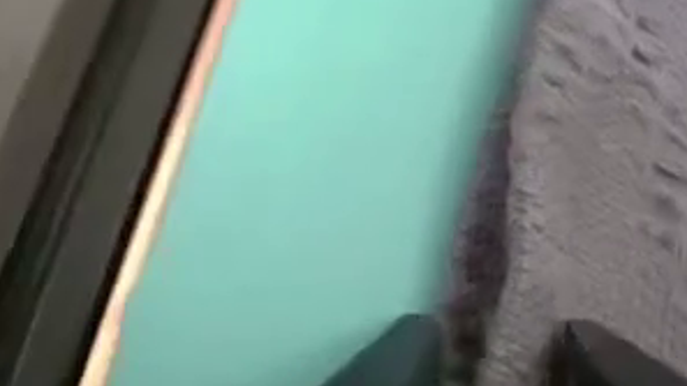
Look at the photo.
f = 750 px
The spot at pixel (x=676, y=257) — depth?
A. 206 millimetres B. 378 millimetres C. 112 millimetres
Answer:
C
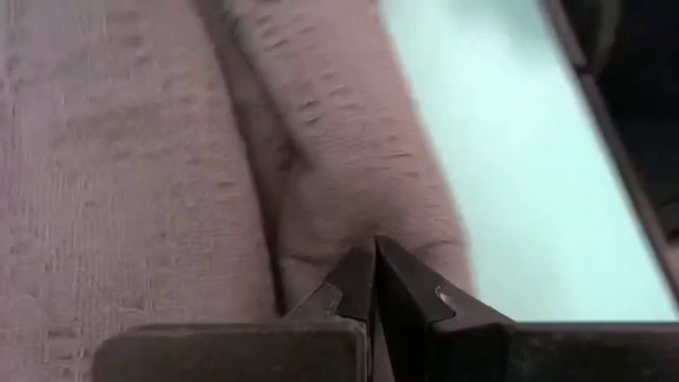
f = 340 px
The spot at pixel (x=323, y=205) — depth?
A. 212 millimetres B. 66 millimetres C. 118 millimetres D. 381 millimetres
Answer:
C
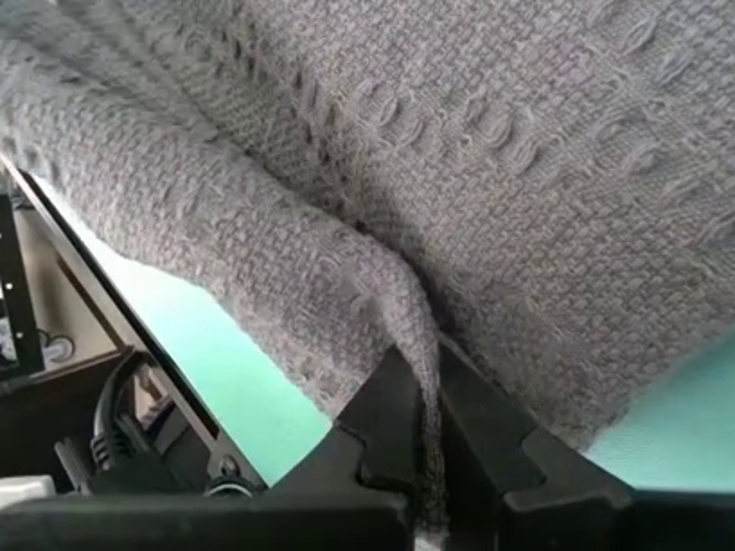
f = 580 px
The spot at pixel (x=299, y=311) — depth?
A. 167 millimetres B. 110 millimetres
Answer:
B
